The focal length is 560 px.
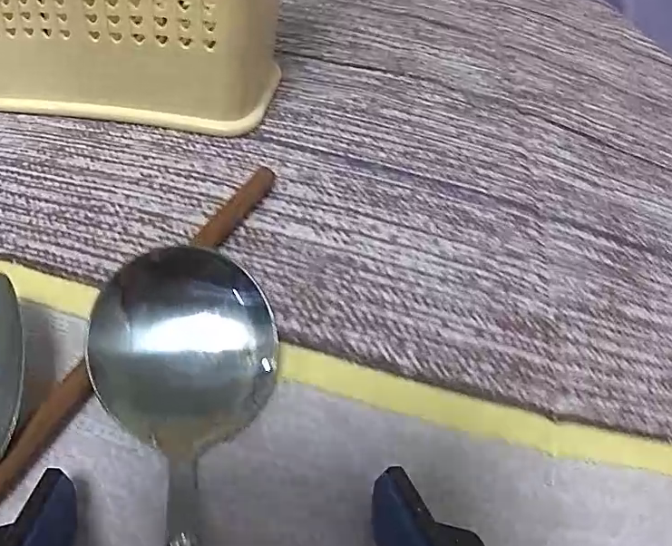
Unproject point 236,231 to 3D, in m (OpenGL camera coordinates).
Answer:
(-0.031, 0.013, -0.171)

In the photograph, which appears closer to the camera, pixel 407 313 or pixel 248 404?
pixel 248 404

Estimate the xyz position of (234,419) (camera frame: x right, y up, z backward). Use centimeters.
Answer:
(-2.3, -3.3, -12.2)

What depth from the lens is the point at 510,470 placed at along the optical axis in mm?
132

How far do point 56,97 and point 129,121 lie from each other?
34mm

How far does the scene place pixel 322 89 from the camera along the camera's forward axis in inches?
9.27

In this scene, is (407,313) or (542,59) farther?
(542,59)

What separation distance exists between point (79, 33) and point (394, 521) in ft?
0.615

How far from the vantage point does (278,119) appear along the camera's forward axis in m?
0.216

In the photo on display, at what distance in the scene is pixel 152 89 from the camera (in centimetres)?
19.4

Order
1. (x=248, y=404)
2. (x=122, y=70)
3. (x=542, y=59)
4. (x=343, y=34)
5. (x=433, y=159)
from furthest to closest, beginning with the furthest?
(x=542, y=59) > (x=343, y=34) > (x=433, y=159) > (x=122, y=70) > (x=248, y=404)

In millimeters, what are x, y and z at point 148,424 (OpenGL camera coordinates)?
(-42, -34, -116)

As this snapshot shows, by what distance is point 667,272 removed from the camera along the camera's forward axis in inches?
7.57

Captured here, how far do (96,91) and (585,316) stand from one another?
195mm

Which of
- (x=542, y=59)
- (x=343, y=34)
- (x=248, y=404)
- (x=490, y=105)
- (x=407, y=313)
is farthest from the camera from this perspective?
(x=542, y=59)

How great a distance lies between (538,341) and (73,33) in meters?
0.190

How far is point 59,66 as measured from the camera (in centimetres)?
18.8

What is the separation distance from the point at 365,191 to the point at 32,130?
13.3cm

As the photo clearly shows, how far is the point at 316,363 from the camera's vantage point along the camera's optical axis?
5.67 inches

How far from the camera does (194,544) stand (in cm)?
10.6

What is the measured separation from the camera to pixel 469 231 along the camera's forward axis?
0.188 meters

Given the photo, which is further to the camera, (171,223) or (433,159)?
(433,159)

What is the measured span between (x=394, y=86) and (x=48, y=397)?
197 millimetres
